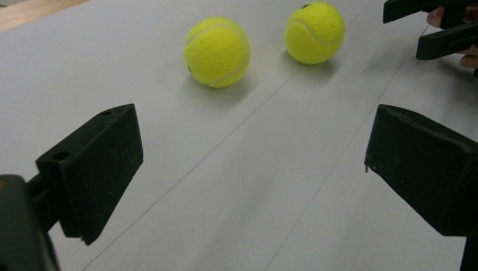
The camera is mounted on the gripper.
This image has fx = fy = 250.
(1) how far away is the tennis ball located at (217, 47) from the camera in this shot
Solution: 21.7 cm
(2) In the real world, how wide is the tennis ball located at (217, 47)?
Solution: 6.2 cm
